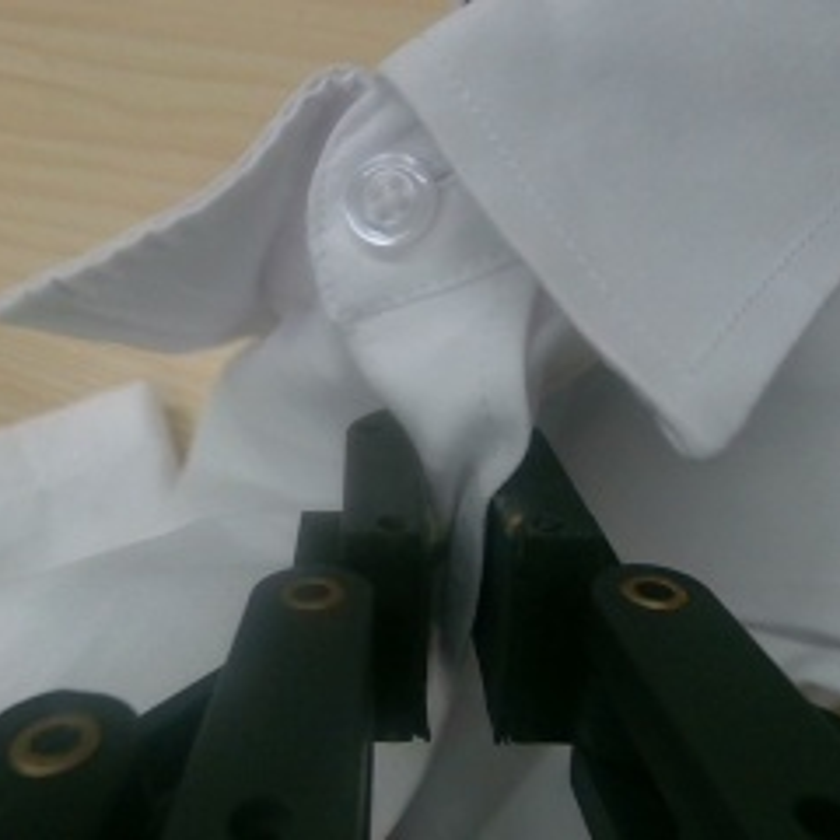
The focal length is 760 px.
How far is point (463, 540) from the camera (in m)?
0.090
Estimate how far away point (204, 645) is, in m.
0.132
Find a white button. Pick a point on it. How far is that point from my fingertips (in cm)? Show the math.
Where the fingertips would meet: at (426, 465), depth ~ 11.2 cm
White button: at (390, 190), depth ~ 9.7 cm
Ahead = object depth - fingertip depth = 9.7 - 11.2 = -1.5 cm
Right of the fingertips ~ -0.6 cm
Down from the fingertips ~ -3.6 cm
Distance = sqrt(ahead**2 + right**2 + down**2) = sqrt((-1.5)**2 + (-0.6)**2 + (-3.6)**2) = 3.9 cm
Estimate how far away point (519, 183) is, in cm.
8.4
